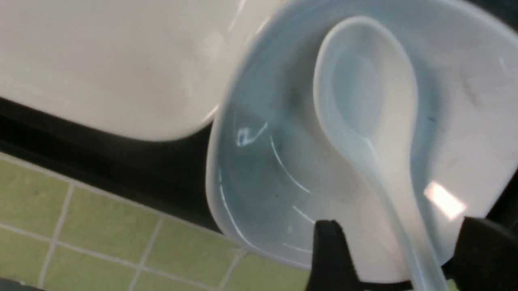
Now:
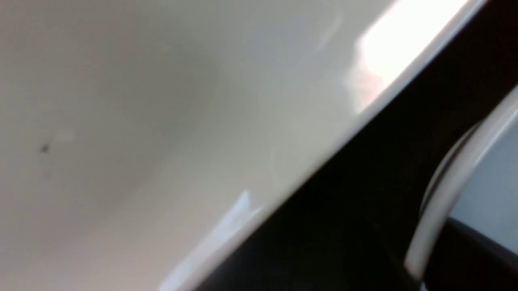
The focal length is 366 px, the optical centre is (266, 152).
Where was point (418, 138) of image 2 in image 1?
out of view
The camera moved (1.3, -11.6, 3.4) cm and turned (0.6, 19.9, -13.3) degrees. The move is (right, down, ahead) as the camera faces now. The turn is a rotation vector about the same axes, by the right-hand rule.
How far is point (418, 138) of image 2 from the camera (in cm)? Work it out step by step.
Same point in image 1: out of view, so can't triangulate
Depth by eye ≈ 13.0 cm
